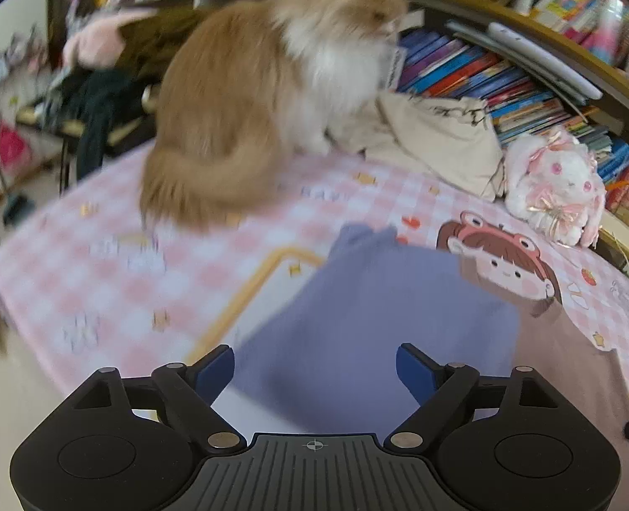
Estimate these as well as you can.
distance camera to point [391, 212] ... 38.7 cm.
point [415, 428] z distance from camera ... 6.2 cm.
distance camera to point [112, 487] ... 3.7 cm.
spatial distance point [236, 291] to point [391, 212] ... 22.2 cm.
point [289, 208] distance to camera ... 36.3 cm.
